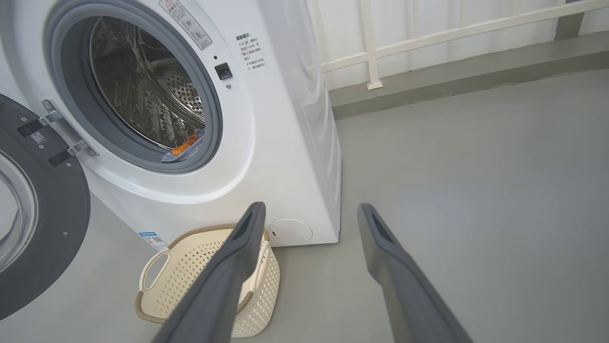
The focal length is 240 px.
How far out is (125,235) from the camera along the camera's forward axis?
89.1 cm

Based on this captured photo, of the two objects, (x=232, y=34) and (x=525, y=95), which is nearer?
(x=232, y=34)

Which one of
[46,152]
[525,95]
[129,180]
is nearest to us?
[46,152]

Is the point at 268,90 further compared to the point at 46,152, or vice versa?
the point at 46,152

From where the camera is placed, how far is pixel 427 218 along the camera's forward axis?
52.9 centimetres

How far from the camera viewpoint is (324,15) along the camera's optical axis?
947 millimetres

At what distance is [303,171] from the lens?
0.421 m

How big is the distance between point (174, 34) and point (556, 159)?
33.35 inches

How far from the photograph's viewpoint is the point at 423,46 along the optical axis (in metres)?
0.944

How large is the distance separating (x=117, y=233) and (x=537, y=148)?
1.454m

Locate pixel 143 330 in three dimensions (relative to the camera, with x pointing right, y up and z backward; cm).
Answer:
(-37.7, -37.6, -52.3)

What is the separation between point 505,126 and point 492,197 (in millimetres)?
338

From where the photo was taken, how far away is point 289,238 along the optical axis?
1.811 feet

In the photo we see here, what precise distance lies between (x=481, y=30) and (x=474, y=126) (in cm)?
43.2

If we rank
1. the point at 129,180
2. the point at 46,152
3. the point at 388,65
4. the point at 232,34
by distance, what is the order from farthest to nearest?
1. the point at 388,65
2. the point at 129,180
3. the point at 46,152
4. the point at 232,34

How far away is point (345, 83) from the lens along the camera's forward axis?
1.109m

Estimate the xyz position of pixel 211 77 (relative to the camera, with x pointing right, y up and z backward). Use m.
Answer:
(-0.148, 0.147, -0.367)

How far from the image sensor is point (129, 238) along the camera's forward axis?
2.841 ft

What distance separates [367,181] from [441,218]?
0.757 feet

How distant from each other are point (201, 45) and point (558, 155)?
0.821 metres

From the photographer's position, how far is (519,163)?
567mm

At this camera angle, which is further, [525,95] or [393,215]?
[525,95]

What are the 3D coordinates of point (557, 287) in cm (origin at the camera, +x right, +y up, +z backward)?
(39.7, -18.3, -34.0)
